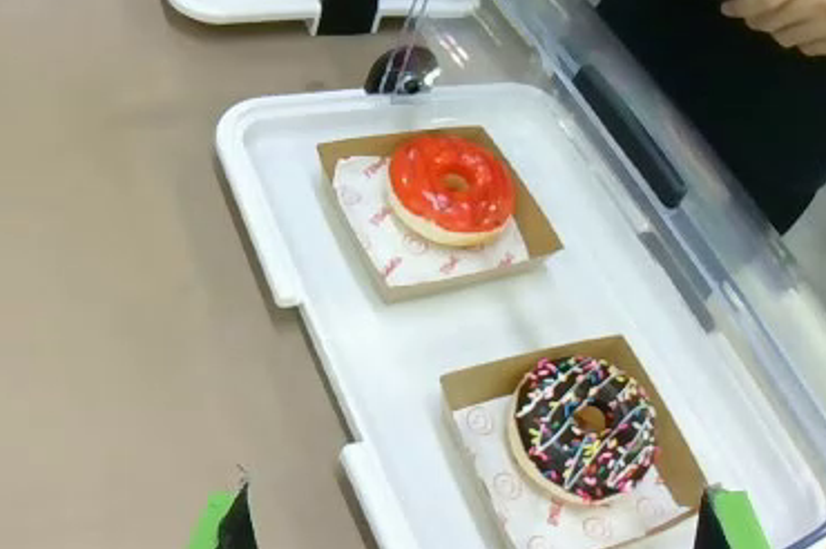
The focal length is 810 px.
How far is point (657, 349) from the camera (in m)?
0.570
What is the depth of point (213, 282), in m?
0.500
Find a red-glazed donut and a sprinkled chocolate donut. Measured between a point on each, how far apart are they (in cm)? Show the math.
Red-glazed donut: pixel (449, 188), depth ≈ 56.8 cm
Sprinkled chocolate donut: pixel (583, 418), depth ≈ 47.4 cm
Gap in the image plane ≈ 16.8 cm
Depth gap = 56.8 - 47.4 = 9.4 cm
Total distance = √(gap in the image plane² + depth gap²) = √(16.8² + 9.4²) = 19.3 cm
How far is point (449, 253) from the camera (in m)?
0.552
